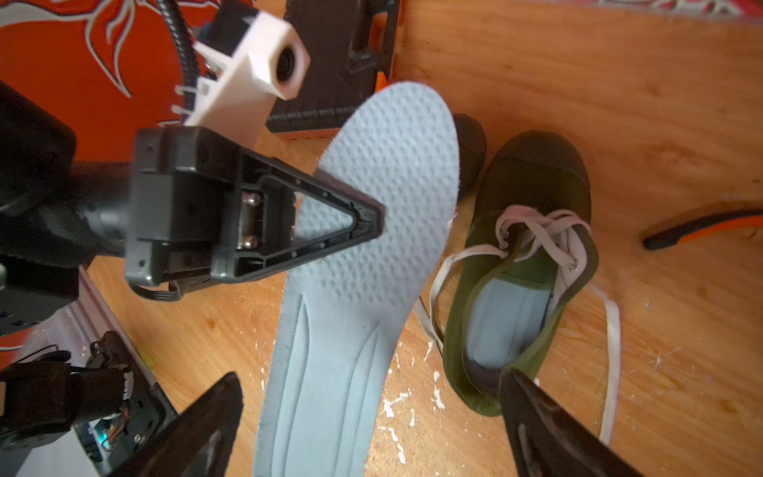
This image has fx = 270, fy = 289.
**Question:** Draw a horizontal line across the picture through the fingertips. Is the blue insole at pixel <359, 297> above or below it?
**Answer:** above

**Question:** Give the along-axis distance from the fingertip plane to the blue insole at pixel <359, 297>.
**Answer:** 2.4 in

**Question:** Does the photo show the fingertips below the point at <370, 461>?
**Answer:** no

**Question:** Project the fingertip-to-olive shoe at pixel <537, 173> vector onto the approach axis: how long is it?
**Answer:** 7.8 in

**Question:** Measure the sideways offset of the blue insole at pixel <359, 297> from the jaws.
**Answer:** 0.4 in left

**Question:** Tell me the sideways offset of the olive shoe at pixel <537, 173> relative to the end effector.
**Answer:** 6.2 in right

